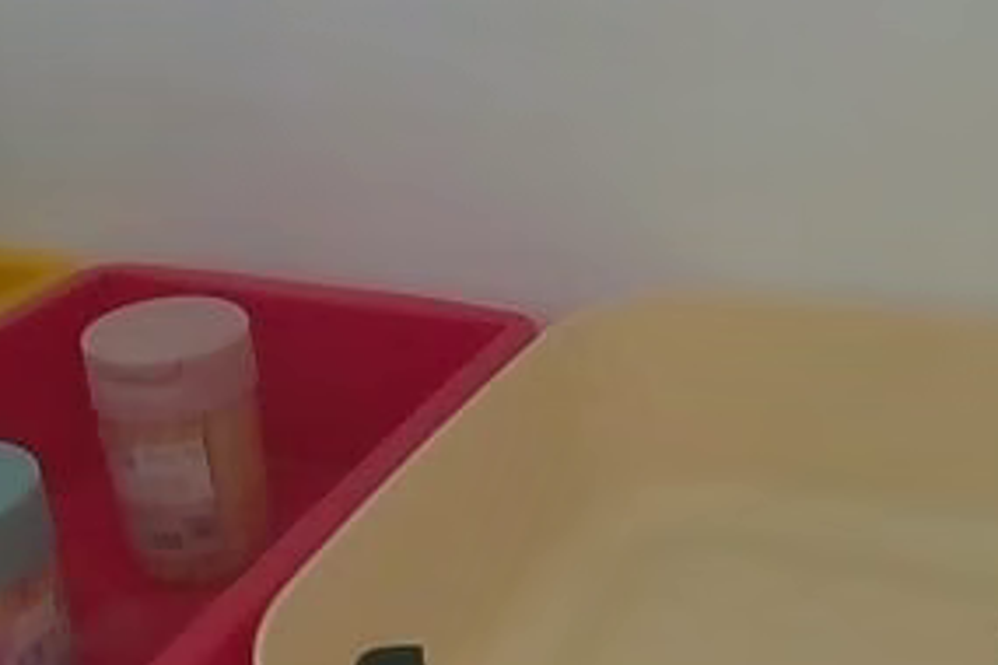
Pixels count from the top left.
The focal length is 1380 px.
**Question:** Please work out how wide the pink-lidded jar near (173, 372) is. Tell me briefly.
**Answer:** I'd say 0.045 metres.

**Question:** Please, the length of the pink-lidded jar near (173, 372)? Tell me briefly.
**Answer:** It comes to about 0.088 metres.

